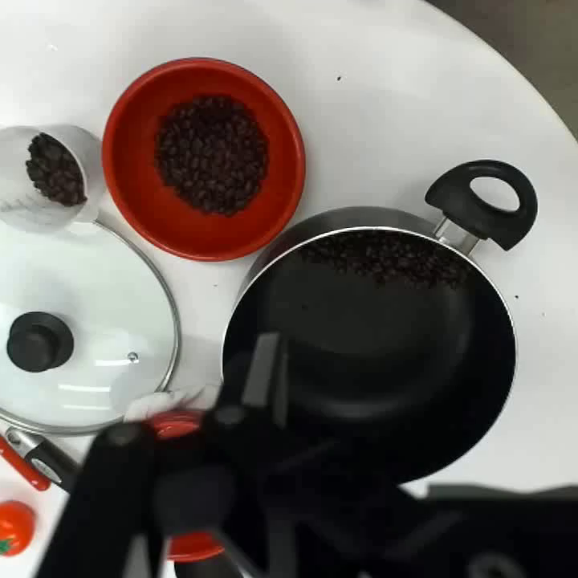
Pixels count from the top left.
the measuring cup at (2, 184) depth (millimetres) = 525
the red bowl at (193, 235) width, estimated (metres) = 0.150
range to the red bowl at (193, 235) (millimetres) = 474
